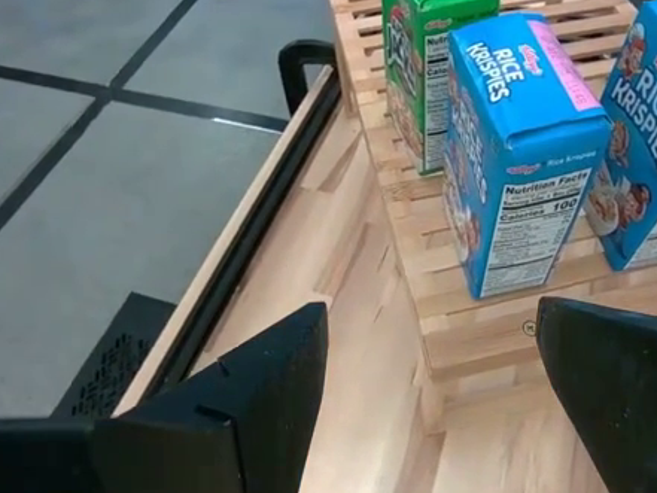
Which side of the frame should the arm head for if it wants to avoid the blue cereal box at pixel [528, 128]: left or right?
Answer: Left.
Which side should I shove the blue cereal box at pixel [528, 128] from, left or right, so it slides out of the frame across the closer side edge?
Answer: Left.
